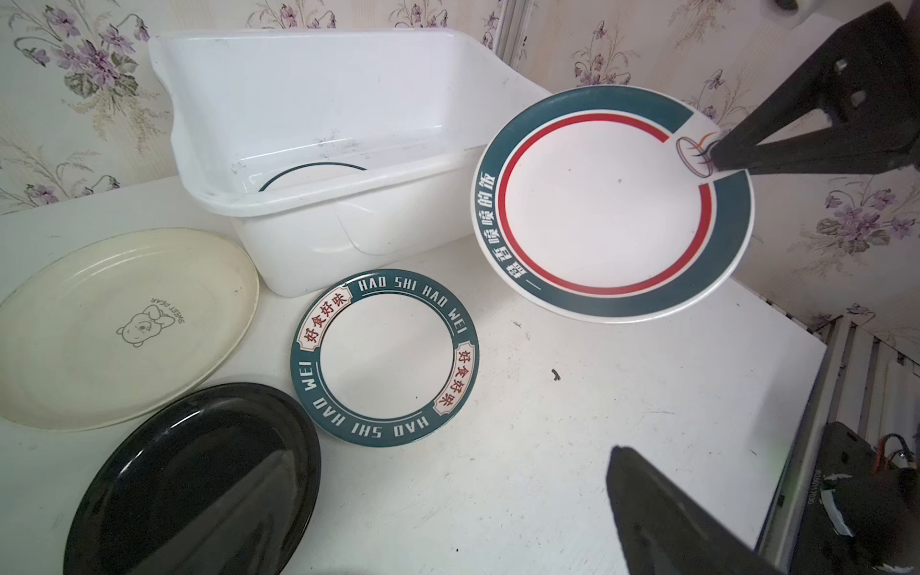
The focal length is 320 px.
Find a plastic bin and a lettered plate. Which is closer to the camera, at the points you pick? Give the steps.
Plastic bin: at (349, 84), depth ≈ 49.4 cm
Lettered plate: at (383, 355), depth ≈ 32.5 cm
Comparison: 32.5 < 49.4
Answer: lettered plate
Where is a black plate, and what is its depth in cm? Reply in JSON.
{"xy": [200, 483], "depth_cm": 24.1}
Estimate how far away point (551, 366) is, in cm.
35.5
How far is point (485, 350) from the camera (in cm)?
35.3
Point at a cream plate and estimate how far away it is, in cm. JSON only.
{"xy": [114, 328], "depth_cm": 29.9}
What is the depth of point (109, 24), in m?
0.358
